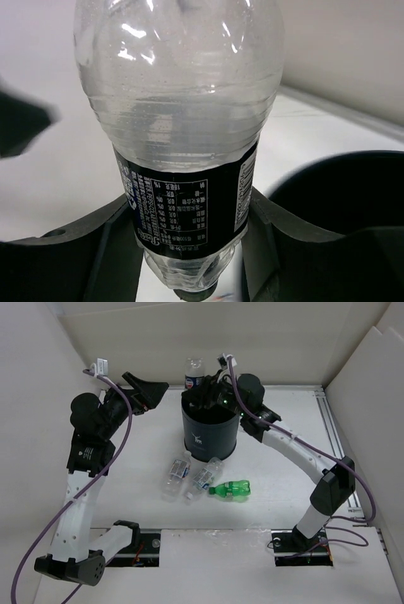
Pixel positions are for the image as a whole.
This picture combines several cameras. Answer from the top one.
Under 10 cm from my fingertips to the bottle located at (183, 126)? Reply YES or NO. YES
